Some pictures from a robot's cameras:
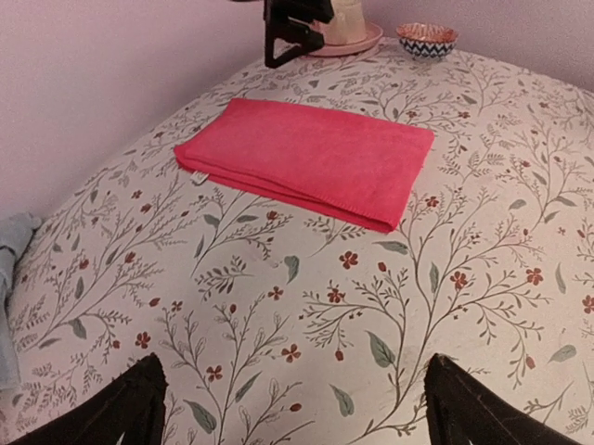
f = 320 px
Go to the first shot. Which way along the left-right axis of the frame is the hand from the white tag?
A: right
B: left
A: right

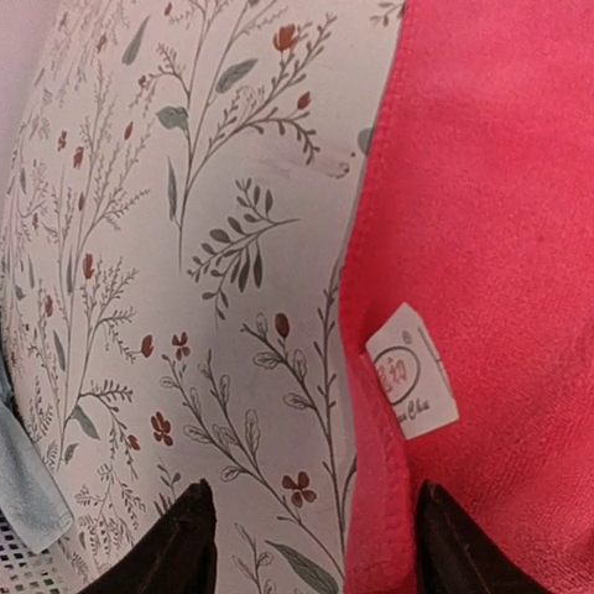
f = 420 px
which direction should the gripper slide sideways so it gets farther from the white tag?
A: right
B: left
B: left

